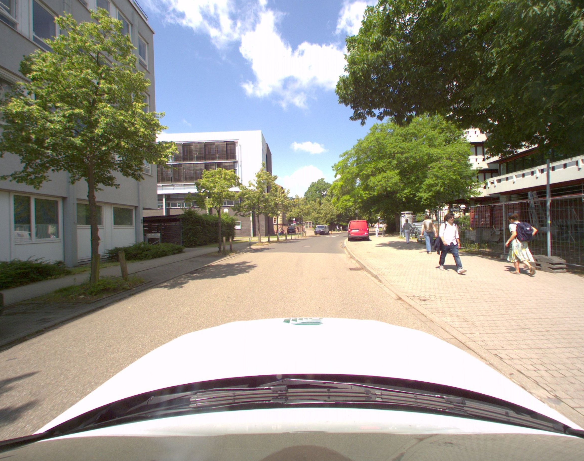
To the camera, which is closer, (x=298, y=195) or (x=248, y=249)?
(x=248, y=249)

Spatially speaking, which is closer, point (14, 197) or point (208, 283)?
point (208, 283)

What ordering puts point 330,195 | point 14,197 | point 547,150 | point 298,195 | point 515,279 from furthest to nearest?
point 330,195, point 298,195, point 547,150, point 14,197, point 515,279

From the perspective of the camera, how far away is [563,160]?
80.5ft

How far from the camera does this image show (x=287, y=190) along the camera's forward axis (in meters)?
27.2

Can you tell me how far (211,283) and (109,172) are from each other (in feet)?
15.3

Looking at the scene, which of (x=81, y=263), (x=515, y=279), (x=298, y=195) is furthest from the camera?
(x=298, y=195)

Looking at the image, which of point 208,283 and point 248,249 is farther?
point 248,249

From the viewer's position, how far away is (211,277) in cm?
808

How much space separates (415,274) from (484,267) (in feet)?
7.39

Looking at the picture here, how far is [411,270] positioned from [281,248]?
10620 mm

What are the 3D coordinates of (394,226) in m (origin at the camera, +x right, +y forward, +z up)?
(16.86, 39.32, 0.72)

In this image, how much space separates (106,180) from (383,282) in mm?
8607

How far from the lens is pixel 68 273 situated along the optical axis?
29.3 ft

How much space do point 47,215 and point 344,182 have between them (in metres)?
26.3

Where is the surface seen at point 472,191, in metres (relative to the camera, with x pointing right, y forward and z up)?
(25.72, 33.73, 5.52)

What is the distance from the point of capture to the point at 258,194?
67.7 feet

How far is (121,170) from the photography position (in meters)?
7.56

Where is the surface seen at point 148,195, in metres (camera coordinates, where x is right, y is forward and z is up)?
(-9.76, 16.98, 2.35)

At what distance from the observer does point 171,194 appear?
40.6 meters

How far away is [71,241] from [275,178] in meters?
15.4

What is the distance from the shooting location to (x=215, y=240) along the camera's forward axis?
80.8 feet

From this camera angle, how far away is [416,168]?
93.5 ft
